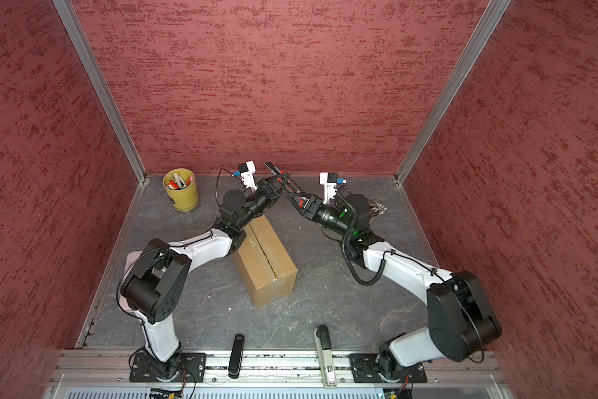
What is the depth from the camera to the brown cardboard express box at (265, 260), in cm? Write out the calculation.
Actual span ≈ 14.5 cm
Edge pixels: (243, 271), (287, 249)
Span in the image = √((287 - 243)² + (271 - 249)²) = 49 px
Focal length ≈ 270 px
Distance = focal length · actual span / span in the image = 270 · 14.5 / 49 = 79.9 cm
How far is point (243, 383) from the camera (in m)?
0.740
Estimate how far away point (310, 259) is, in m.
0.977
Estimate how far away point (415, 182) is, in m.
1.173
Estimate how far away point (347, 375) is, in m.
0.756
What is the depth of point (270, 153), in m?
1.165
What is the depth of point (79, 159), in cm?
83.8
